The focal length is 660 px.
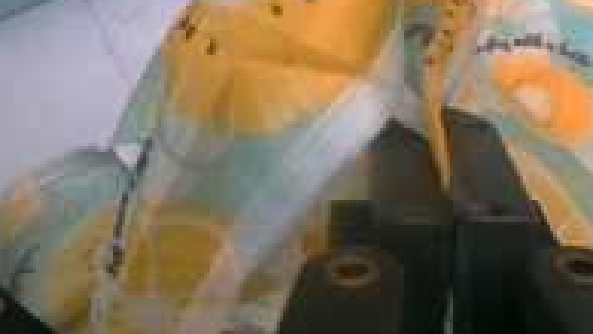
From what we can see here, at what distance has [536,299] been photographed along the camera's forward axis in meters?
0.067

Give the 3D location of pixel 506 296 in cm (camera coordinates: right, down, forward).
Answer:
(2.5, 1.5, 7.6)

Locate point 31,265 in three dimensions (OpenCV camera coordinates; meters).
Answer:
(-0.075, 0.028, 0.201)

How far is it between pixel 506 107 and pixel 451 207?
0.155m

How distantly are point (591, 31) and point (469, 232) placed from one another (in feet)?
0.635

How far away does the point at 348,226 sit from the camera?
0.283 feet

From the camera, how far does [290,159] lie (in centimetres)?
9.7

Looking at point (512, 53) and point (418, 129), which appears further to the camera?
point (512, 53)

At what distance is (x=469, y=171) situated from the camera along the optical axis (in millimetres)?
87

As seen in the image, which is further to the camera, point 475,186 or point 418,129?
point 418,129

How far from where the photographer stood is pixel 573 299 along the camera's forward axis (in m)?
0.065

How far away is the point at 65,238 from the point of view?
204 millimetres

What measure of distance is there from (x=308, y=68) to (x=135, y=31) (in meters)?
0.198

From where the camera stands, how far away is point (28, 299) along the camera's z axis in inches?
7.72

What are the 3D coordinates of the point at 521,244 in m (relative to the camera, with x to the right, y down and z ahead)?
(0.027, 0.009, 0.076)

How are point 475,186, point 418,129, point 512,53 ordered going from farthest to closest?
1. point 512,53
2. point 418,129
3. point 475,186

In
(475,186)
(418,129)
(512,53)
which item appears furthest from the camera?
(512,53)

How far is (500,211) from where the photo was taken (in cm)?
7.8

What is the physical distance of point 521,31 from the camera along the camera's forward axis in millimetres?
243

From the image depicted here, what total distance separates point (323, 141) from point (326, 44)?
0.046 feet

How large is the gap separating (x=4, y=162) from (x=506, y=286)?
22.4 centimetres

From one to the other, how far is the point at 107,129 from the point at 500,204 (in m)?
0.202
